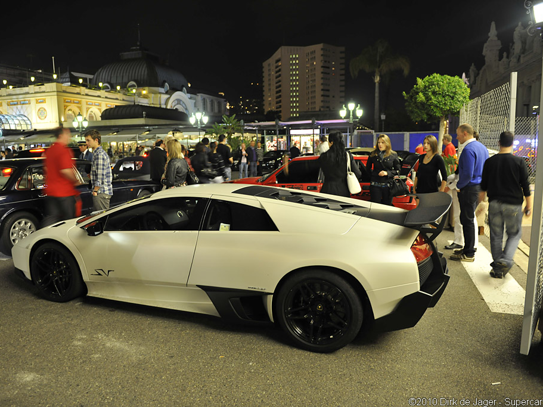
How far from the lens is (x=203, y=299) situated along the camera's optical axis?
4030mm

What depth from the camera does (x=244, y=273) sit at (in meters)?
3.77

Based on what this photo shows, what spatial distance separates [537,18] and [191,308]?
10.1m

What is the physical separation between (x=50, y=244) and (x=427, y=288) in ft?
13.0

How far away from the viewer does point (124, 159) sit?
40.1 ft

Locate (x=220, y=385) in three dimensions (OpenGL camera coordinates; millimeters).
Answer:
(-374, -1340, -3176)

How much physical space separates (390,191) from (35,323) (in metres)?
5.57

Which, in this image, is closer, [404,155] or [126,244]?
[126,244]

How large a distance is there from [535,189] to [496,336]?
4.74 feet

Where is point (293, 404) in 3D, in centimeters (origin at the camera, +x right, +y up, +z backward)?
(15, -136, -292)

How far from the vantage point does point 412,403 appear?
9.70 feet

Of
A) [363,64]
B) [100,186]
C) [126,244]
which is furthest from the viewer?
[363,64]

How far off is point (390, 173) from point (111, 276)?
192 inches

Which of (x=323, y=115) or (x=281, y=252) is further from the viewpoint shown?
(x=323, y=115)

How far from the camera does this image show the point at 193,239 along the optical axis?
403 centimetres

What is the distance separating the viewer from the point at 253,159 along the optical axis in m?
20.0

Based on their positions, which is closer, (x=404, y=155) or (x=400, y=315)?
(x=400, y=315)

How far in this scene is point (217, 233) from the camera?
396 centimetres

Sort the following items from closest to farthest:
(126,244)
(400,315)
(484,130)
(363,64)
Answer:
(400,315), (126,244), (484,130), (363,64)

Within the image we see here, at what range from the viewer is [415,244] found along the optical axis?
12.0 feet

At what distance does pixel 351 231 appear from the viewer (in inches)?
143

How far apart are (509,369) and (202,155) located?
26.5ft

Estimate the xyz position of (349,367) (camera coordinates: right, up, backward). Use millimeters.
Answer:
(615, -1297, -3428)
